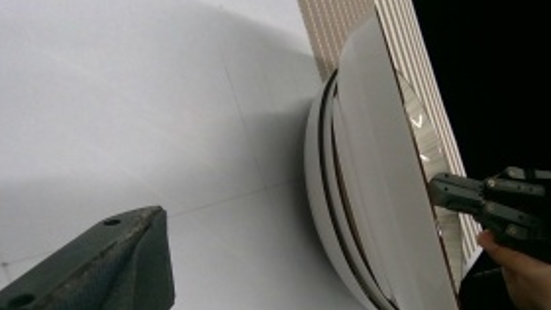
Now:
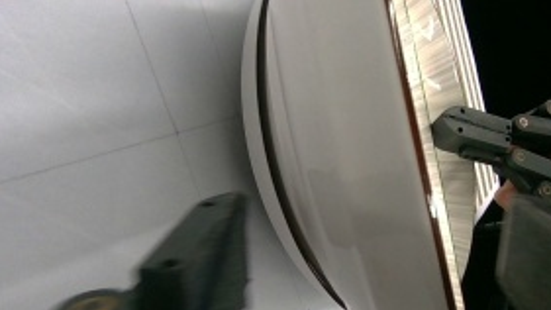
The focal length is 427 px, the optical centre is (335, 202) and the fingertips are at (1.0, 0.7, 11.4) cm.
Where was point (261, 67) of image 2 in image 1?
[323, 151]
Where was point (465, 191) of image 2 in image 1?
[455, 237]
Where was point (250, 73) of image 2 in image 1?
[312, 153]
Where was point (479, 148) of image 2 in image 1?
[461, 202]
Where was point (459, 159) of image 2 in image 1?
[448, 212]
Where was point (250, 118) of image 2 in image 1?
[313, 182]
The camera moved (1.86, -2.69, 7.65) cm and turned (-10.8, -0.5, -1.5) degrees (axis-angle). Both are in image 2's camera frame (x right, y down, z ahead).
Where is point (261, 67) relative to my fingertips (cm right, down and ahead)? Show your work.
Match in image 1: (323, 151)
Lens distortion: small
Without the rotation = (323, 151) rotated by (10.8, 0.5, 1.5) degrees = (329, 66)
Shift in x = 329 - 261 = 68 px
Pixels from centre = 329 - 335 = -6 px
Depth = (focal length · move right - pixels from centre · move ahead) / shift = (427 · 1.86 - (-6) · 7.65) / 68 = (794.22 - (-45.9)) / 68 = 840.12 / 68 = 12.4 cm
Right of the camera = (x - centre x) · depth / focal length = (261 - 335) · 12.4 / 427 = -2.1 cm
Down from the camera = (y - centre y) · depth / focal length = (67 - 202) · 12.4 / 427 = -3.9 cm
Offset = (right, down, depth) - fingertips = (-2.1, -3.9, 12.4) - (1.0, 0.7, 11.4) = (-3.1, -4.6, 1.0) cm
Between the fingers? no
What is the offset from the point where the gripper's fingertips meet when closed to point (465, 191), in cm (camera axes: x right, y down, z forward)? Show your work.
Match in image 1: (455, 237)
Lens distortion: small
Without the rotation = (455, 237) rotated by (10.8, 0.5, 1.5) degrees = (459, 159)
Shift in y = 159 - 191 = -32 px
Pixels from centre = 159 - 202 = -43 px
Depth = (focal length · move down - pixels from centre · move ahead) / shift = (427 · (-2.69) - (-43) · 7.65) / (-32) = (-1148.63 - (-328.95)) / (-32) = -819.68 / (-32) = 25.6 cm
Right of the camera = (x - centre x) · depth / focal length = (465 - 335) · 25.6 / 427 = 7.8 cm
Down from the camera = (y - centre y) · depth / focal length = (191 - 202) · 25.6 / 427 = -0.7 cm
Offset = (right, down, depth) - fingertips = (7.8, -0.7, 25.6) - (1.0, 0.7, 11.4) = (6.8, -1.4, 14.2) cm
Between the fingers? no
